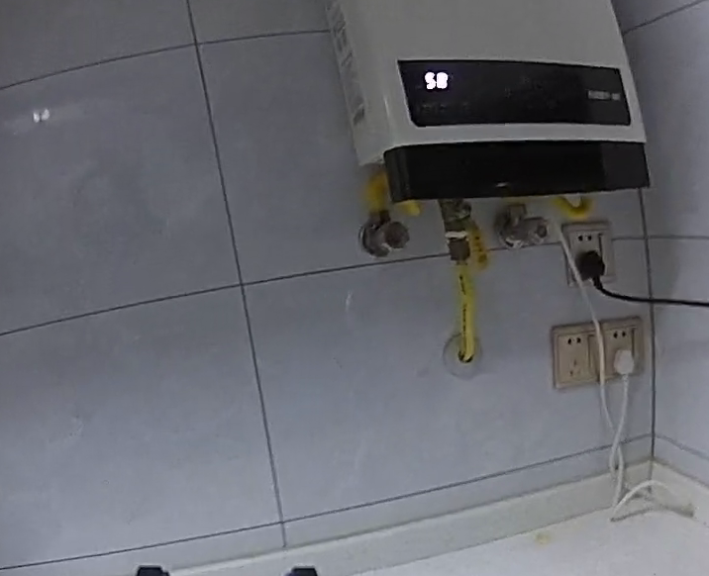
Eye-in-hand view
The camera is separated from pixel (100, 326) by 63 cm.
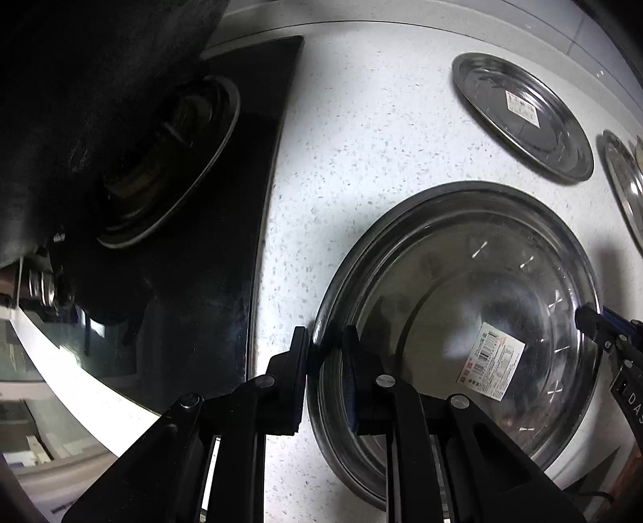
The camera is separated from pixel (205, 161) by 18 cm.
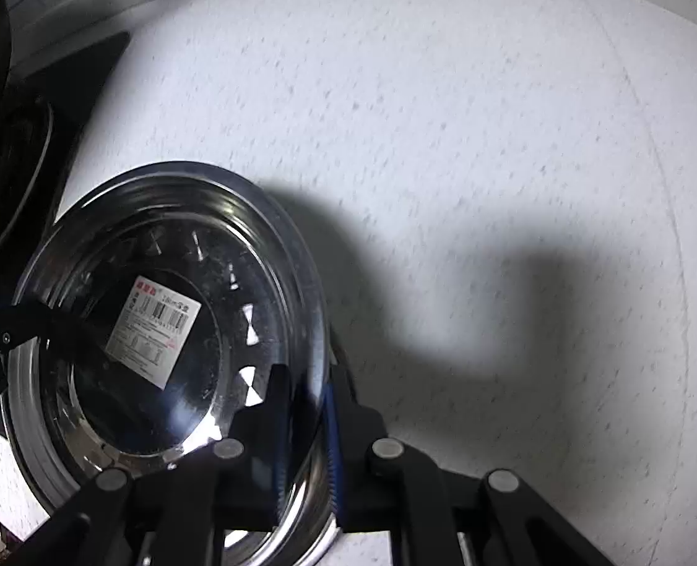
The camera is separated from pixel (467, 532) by 7 cm.
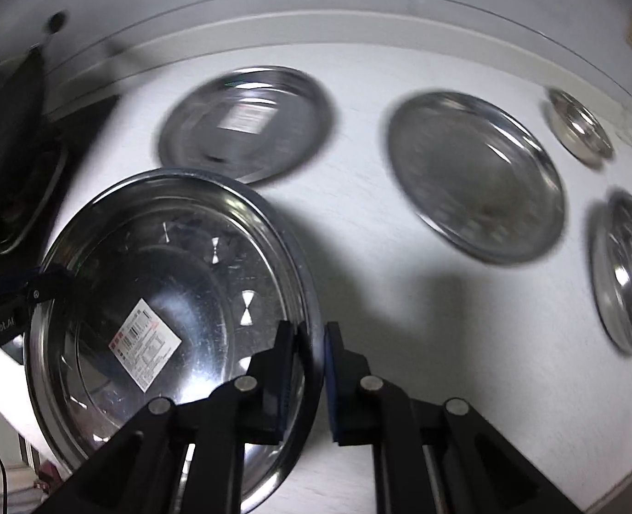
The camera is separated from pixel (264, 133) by 25 cm.
